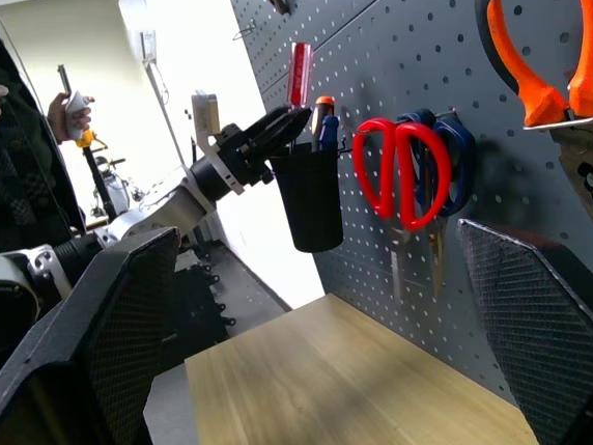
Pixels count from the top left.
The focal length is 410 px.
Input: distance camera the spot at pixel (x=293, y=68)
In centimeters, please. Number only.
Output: 37.5
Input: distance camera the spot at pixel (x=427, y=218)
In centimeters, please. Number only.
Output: 32.4
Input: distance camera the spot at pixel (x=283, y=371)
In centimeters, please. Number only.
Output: 59.7
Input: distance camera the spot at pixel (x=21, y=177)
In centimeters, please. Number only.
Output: 78.0
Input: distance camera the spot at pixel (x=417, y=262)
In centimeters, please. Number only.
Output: 45.1
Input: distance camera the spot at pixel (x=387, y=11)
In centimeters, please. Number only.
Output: 34.7
